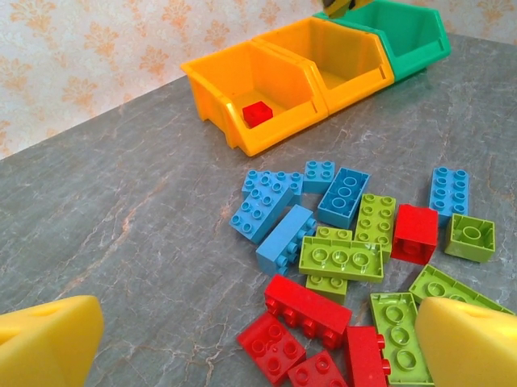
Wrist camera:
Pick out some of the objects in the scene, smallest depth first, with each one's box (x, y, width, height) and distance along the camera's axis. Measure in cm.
1. red toy brick: [345, 327, 46, 60], 19.9 cm
2. red toy brick: [265, 275, 87, 75], 22.5 cm
3. red toy brick: [237, 312, 69, 74], 23.2 cm
4. green toy brick: [370, 293, 64, 92], 24.0 cm
5. green toy brick: [306, 276, 41, 29], 25.1 cm
6. green toy brick: [410, 264, 105, 50], 25.5 cm
7. green toy brick: [299, 237, 85, 45], 25.8 cm
8. green toy brick: [445, 214, 50, 49], 26.4 cm
9. red toy brick: [391, 204, 48, 61], 26.5 cm
10. blue toy brick: [256, 205, 61, 72], 26.9 cm
11. green toy brick: [355, 194, 41, 69], 29.3 cm
12. blue toy brick: [229, 177, 65, 67], 30.2 cm
13. blue toy brick: [429, 167, 40, 61], 30.3 cm
14. blue toy brick: [317, 168, 53, 61], 31.5 cm
15. blue toy brick: [303, 160, 32, 34], 34.0 cm
16. blue toy brick: [242, 170, 61, 36], 35.1 cm
17. red toy brick: [242, 101, 31, 27], 43.0 cm
18. orange plastic bin: [182, 41, 147, 115], 48.3 cm
19. green plastic bin: [331, 0, 120, 81], 50.4 cm

